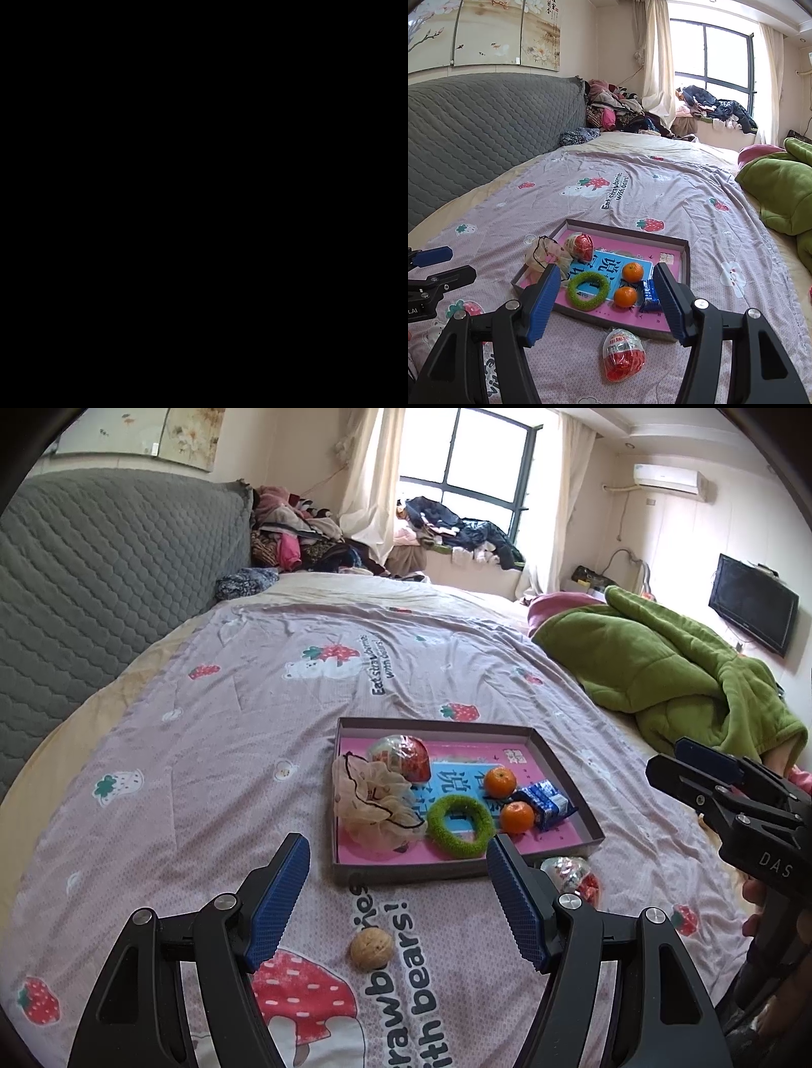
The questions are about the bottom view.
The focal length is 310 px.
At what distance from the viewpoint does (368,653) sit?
631 millimetres

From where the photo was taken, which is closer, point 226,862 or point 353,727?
point 226,862

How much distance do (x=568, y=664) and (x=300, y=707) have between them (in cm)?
72.7

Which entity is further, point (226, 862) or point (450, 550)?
point (450, 550)

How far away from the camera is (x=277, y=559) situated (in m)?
1.371

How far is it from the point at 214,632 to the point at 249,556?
40.65 inches

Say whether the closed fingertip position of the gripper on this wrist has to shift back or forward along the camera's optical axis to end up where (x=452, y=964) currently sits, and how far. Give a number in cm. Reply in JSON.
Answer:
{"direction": "forward", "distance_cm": 7.9}

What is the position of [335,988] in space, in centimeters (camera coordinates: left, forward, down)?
(5.0, 18.5, 17.5)

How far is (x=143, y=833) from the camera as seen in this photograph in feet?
0.791

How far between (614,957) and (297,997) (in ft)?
0.702

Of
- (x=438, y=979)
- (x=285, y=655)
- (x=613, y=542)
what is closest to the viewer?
(x=438, y=979)

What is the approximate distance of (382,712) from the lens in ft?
1.593

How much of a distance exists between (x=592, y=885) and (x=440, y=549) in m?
2.863

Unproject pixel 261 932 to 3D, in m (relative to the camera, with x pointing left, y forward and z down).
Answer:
(0.037, 0.068, 0.047)

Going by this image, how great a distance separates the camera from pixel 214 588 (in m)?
0.949

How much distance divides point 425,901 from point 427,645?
1.980 ft

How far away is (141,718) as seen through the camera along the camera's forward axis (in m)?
0.368

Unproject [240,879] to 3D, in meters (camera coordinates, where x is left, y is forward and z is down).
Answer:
(0.146, 0.242, 0.111)

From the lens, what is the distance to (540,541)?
7.399 feet

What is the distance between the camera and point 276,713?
43.3 centimetres

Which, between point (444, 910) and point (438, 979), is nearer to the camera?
point (438, 979)

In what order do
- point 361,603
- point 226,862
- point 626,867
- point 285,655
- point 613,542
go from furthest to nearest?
point 613,542
point 361,603
point 285,655
point 626,867
point 226,862

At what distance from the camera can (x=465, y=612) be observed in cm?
112.2

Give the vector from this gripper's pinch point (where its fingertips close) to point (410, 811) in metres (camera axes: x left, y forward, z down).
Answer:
(-0.009, 0.178, 0.020)

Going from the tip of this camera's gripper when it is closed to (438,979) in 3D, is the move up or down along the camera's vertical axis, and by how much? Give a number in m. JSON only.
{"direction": "down", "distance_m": 0.139}

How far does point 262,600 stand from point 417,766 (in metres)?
0.959

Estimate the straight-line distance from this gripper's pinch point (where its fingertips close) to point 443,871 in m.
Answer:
0.157
